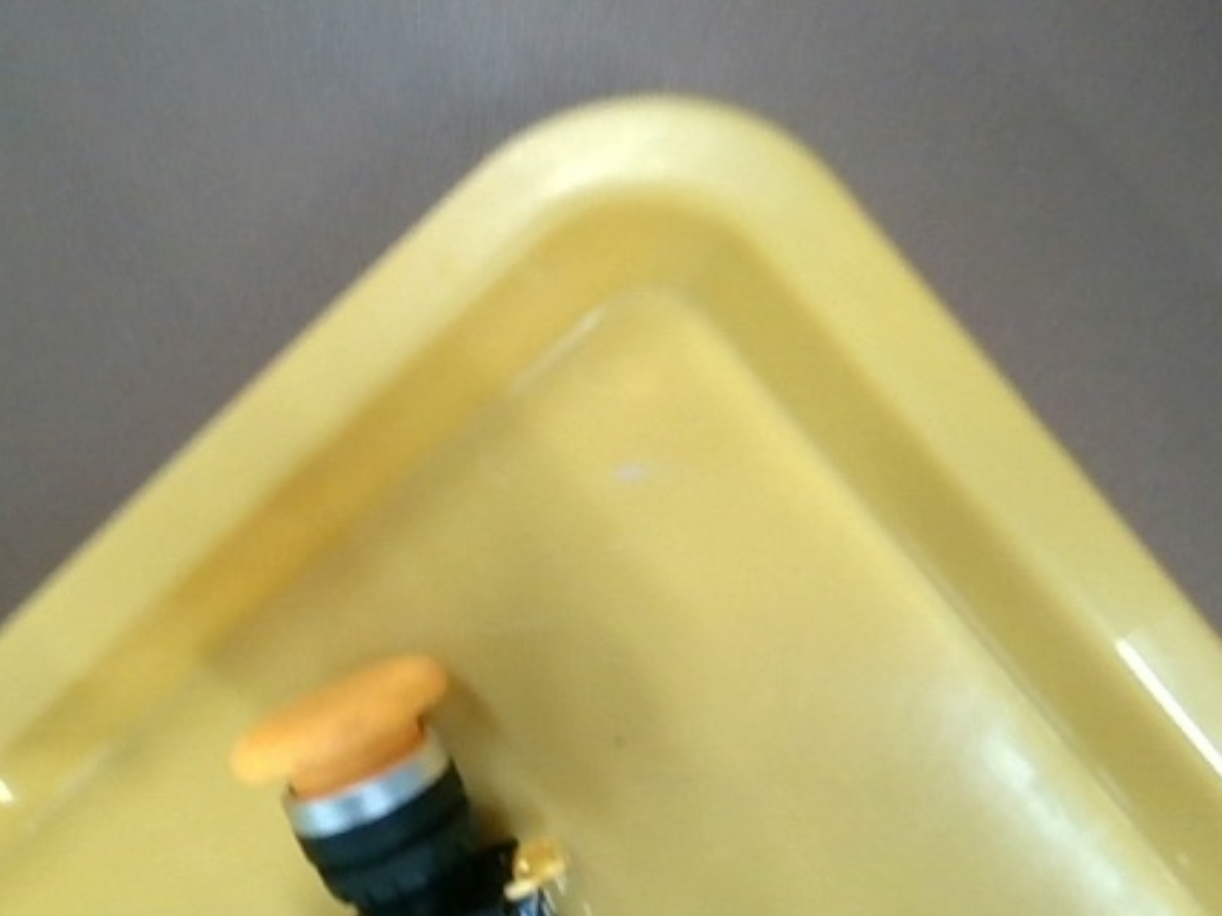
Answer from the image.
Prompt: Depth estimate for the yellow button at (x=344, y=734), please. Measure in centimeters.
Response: about 18.7 cm

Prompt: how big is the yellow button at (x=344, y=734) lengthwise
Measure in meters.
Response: about 0.039 m

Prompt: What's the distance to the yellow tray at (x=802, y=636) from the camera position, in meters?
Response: about 0.199 m

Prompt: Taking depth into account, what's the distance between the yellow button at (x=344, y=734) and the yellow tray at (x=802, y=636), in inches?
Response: about 3.3 in

